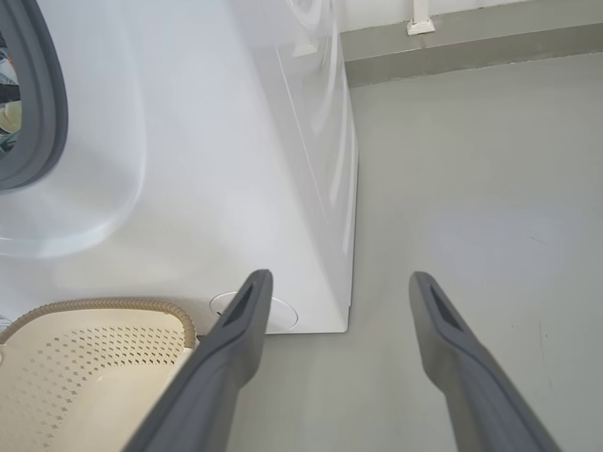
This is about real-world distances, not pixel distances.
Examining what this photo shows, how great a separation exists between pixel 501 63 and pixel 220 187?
0.84m

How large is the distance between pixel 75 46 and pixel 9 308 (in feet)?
1.46

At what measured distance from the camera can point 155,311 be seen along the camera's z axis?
40.1cm

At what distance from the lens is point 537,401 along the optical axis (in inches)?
13.30

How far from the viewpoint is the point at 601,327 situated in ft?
1.19

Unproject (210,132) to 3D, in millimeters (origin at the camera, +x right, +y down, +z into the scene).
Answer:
(-60, -62, 232)

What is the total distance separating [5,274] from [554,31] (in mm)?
1094

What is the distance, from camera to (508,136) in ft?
2.02

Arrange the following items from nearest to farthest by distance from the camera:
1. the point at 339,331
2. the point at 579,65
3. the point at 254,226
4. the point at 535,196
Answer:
1. the point at 254,226
2. the point at 339,331
3. the point at 535,196
4. the point at 579,65

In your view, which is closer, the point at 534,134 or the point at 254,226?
the point at 254,226

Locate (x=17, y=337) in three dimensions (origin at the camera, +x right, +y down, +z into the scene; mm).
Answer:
(-352, 139, 443)

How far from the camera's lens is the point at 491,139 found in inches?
24.50

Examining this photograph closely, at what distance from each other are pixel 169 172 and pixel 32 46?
11.3 centimetres

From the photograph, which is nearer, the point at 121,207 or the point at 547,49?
the point at 121,207

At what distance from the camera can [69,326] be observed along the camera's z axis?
46.4 centimetres

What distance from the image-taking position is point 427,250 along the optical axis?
19.79 inches

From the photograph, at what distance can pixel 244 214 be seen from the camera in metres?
0.29
